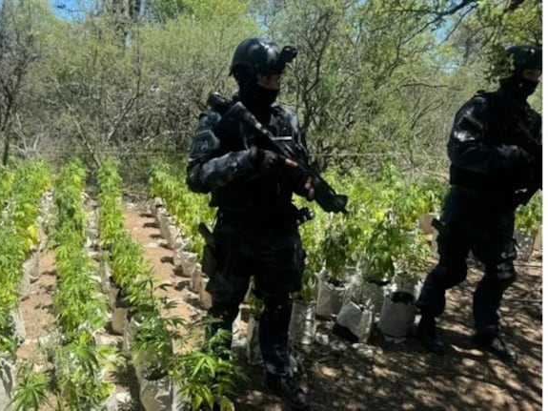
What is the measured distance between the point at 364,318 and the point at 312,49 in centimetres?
639

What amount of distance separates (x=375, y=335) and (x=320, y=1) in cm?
631

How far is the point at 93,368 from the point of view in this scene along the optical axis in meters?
2.30

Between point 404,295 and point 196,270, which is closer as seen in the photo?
point 404,295

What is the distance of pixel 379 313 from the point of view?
394 cm

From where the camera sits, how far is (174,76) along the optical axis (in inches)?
429

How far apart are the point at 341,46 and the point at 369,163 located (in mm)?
2078

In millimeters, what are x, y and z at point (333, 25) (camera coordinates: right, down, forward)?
(928, -2841, 9023)

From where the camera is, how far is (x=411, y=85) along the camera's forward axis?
10819 mm

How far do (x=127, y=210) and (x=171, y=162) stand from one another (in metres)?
1.87

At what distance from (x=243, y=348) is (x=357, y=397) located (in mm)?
746

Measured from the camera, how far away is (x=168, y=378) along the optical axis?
8.50ft

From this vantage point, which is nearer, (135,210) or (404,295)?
(404,295)

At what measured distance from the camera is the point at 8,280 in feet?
11.4

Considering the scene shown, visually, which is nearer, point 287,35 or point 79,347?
point 79,347

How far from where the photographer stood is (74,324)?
116 inches

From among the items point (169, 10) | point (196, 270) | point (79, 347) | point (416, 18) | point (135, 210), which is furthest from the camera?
point (169, 10)

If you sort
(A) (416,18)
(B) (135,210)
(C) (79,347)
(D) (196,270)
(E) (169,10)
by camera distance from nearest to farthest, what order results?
(C) (79,347) → (A) (416,18) → (D) (196,270) → (B) (135,210) → (E) (169,10)

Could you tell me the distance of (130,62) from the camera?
35.6 feet

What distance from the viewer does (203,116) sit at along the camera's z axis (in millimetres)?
2662

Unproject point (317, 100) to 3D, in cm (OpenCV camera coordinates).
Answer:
(73, -176, 957)

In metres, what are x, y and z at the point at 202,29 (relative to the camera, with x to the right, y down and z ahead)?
(-1.44, -3.56, 11.39)

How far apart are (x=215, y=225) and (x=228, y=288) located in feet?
1.08
